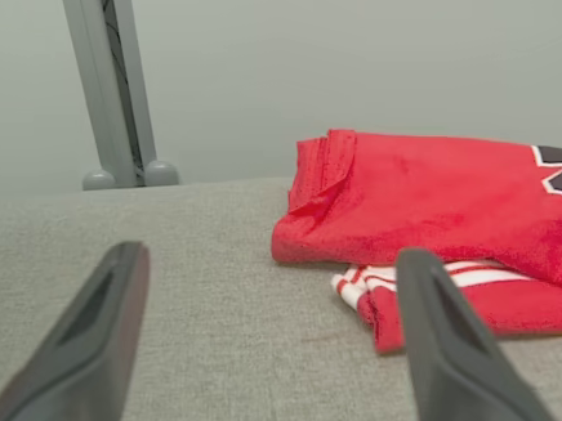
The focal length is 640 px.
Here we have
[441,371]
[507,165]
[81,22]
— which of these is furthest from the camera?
[81,22]

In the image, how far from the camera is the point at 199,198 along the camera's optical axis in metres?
0.411

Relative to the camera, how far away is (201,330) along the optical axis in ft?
0.913

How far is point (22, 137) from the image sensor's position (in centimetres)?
68.2

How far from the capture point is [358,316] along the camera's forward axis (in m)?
0.282

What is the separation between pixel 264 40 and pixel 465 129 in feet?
0.808

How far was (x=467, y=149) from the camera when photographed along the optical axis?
14.38 inches

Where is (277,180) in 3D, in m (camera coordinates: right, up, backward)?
(-0.003, 0.021, -0.438)

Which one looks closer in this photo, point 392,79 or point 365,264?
point 365,264

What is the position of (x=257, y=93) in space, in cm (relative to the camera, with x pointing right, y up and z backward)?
(-2.7, 12.7, -68.1)

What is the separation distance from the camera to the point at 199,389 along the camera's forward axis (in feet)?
0.812

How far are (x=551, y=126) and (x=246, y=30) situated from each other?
0.357 meters

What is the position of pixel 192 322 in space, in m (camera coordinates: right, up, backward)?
(-0.040, -0.051, -0.283)

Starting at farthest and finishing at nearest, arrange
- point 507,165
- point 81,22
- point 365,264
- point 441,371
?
point 81,22 > point 507,165 > point 365,264 > point 441,371

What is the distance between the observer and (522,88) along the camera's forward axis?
27.01 inches

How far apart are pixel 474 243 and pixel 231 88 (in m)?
0.436

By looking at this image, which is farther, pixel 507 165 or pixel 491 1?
pixel 491 1

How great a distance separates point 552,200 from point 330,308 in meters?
0.123

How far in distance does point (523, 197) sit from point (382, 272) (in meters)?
0.084

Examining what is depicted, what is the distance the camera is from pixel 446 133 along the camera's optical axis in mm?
710

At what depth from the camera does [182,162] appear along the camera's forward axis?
72.0cm

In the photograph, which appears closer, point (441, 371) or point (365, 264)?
point (441, 371)

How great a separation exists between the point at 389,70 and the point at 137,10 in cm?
26.8
